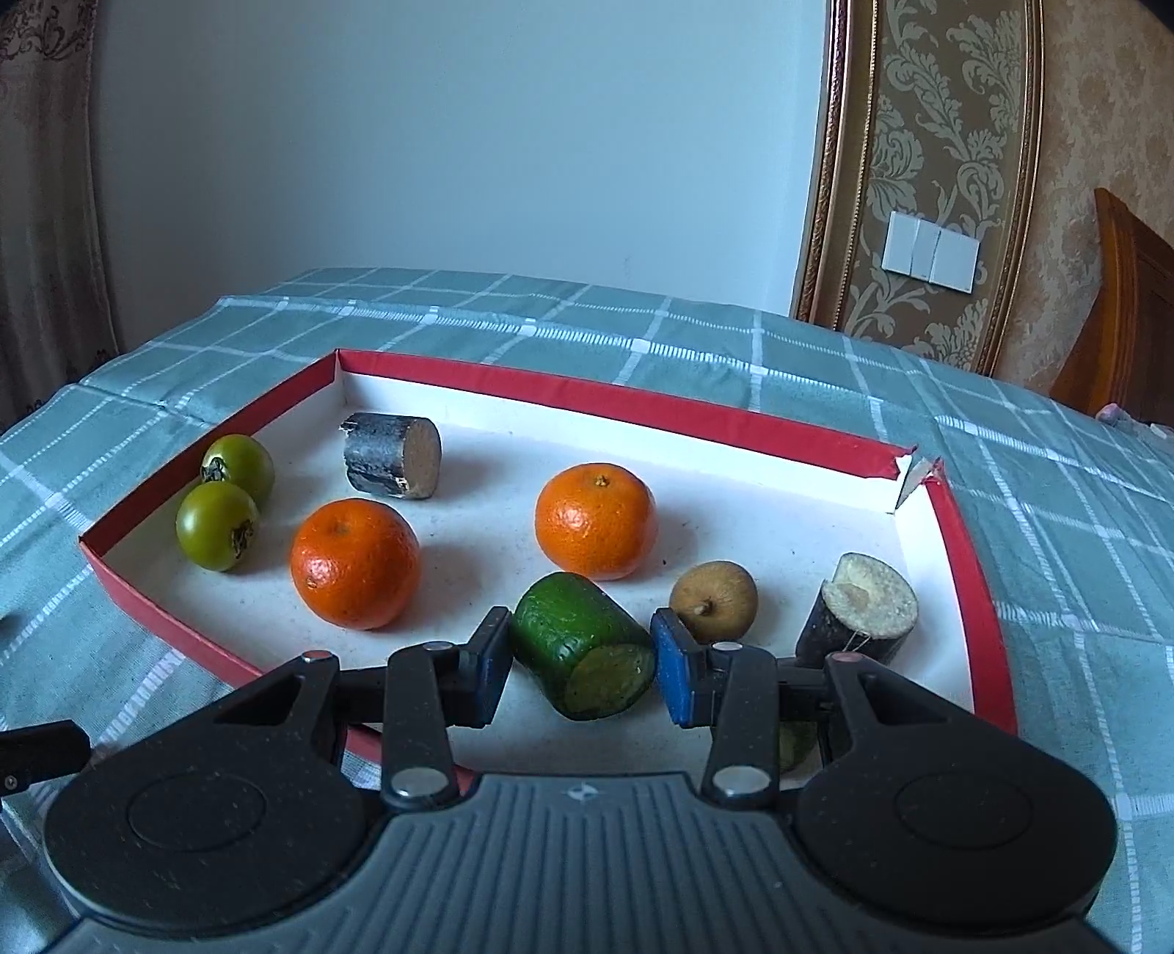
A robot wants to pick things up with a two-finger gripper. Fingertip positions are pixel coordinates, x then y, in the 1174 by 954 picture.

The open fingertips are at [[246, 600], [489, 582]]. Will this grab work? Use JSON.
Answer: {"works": true}

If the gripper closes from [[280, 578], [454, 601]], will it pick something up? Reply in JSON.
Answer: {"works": true}

